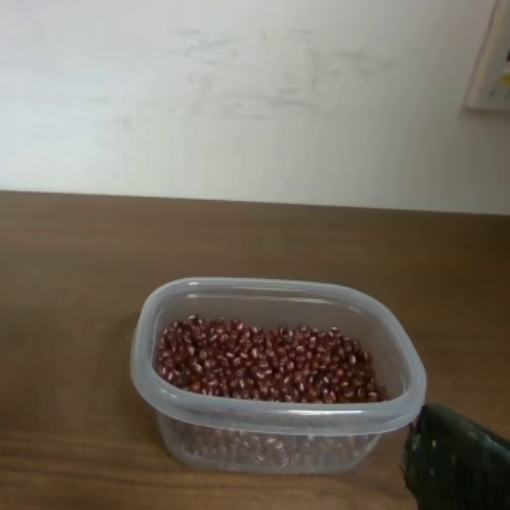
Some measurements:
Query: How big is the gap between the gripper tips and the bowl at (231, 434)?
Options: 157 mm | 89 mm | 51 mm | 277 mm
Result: 157 mm
